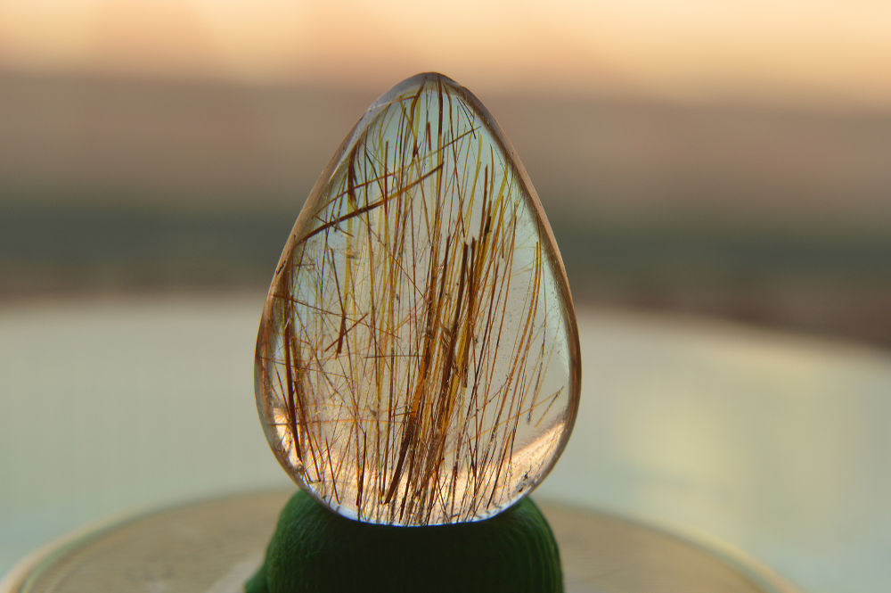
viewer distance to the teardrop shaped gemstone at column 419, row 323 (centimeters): 8.0
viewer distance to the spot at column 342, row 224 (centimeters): 8.1
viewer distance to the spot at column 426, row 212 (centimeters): 8.0
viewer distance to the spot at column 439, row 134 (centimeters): 8.2
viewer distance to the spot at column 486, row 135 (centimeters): 8.2
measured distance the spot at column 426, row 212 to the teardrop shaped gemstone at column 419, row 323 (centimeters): 0.6
